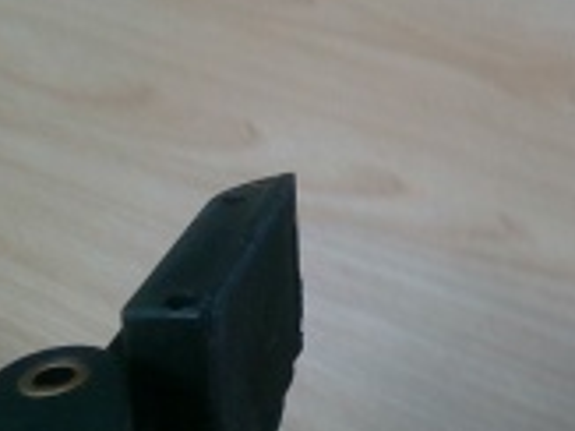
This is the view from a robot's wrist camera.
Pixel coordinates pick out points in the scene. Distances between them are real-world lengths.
The spot at 174,153 and the spot at 125,365 sit about 18 cm from each other.
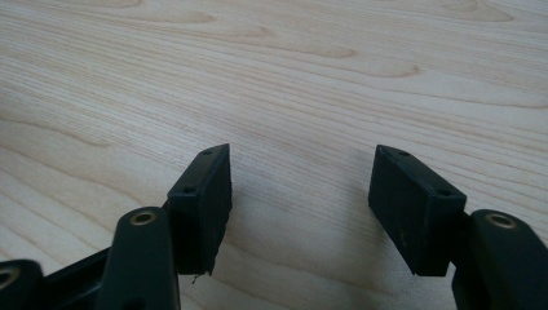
The spot at 294,122 and the spot at 331,277 sit about 7 cm from each other.
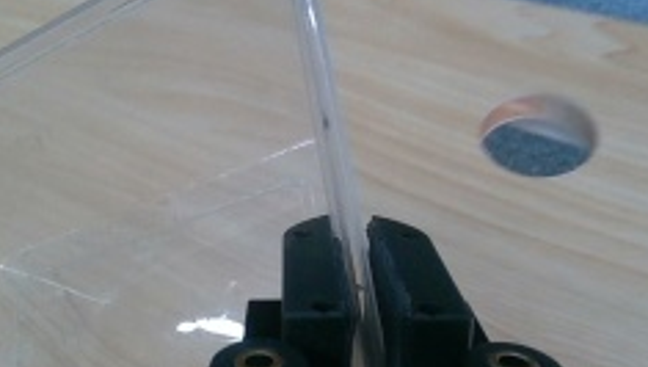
The spot at 552,4 and the spot at 621,89 sit about 105 cm from each other.
